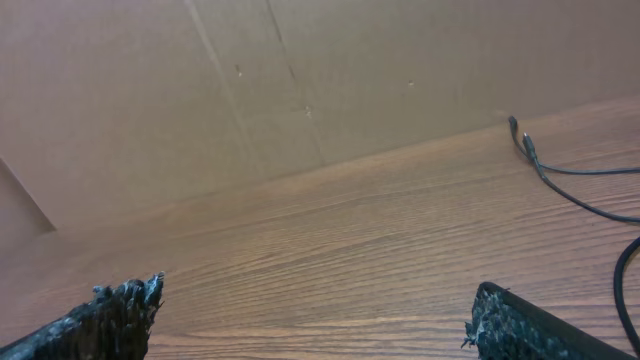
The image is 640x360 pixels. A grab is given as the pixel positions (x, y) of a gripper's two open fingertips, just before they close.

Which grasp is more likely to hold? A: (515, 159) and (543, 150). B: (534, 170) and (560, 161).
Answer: A

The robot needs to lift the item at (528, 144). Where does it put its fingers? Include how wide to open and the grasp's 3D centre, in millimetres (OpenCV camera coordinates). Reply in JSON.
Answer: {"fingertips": [[520, 158], [542, 153]], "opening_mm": 27, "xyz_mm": [287, -29, 430]}

